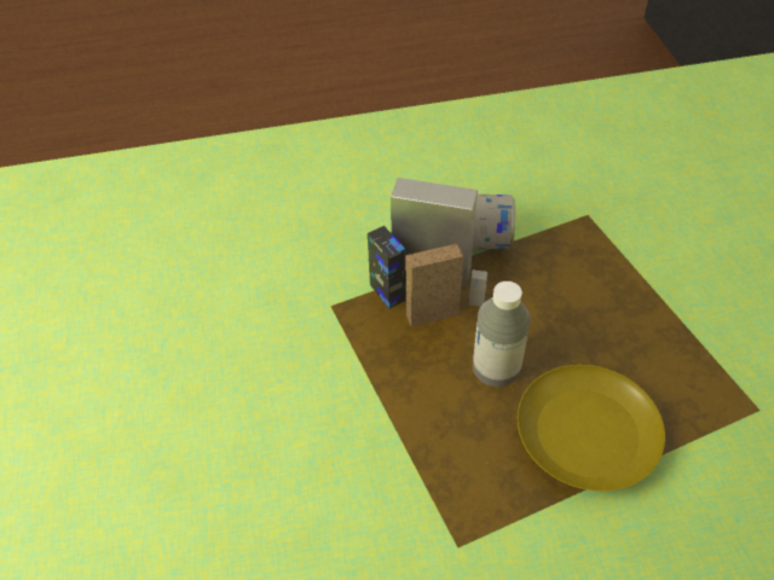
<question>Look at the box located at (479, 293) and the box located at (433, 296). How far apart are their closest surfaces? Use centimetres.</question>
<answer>1.8</answer>
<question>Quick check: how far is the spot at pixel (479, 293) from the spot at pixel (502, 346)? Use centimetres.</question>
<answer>13.7</answer>
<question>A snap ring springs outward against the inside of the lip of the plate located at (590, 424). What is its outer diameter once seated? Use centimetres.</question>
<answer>16.2</answer>
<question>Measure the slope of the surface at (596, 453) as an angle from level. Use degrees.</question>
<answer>0</answer>
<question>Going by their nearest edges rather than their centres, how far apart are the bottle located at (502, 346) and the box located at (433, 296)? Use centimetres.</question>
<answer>6.2</answer>
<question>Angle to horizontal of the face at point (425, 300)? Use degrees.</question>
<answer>90</answer>
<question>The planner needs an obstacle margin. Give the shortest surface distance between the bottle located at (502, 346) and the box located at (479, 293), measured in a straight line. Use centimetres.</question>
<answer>6.5</answer>
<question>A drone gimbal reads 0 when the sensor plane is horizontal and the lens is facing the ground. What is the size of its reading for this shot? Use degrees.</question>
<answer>40</answer>
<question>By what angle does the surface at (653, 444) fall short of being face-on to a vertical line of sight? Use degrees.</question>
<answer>35</answer>
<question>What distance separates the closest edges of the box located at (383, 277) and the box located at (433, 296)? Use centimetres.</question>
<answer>1.9</answer>
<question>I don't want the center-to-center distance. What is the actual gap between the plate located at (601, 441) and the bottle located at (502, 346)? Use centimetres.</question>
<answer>2.2</answer>
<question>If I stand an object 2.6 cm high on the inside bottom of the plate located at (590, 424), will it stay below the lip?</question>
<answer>no</answer>
